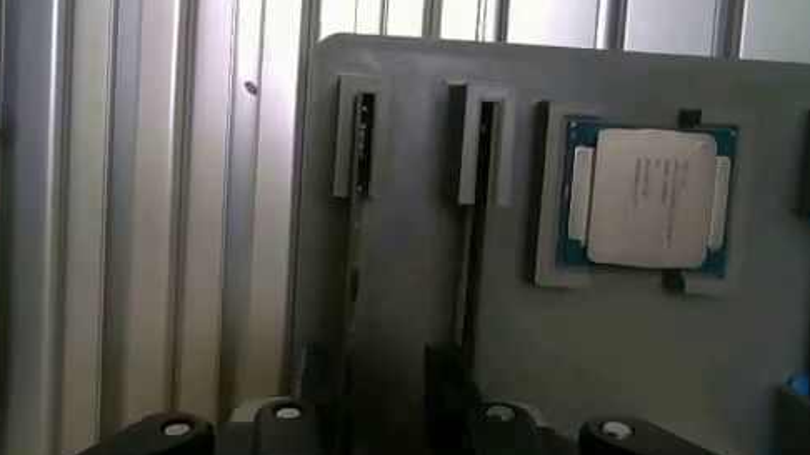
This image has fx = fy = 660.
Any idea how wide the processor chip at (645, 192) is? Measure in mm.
37 mm

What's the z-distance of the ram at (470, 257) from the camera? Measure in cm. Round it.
20 cm

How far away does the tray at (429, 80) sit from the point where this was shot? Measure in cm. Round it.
21 cm

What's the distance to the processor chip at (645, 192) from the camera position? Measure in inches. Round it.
8 in

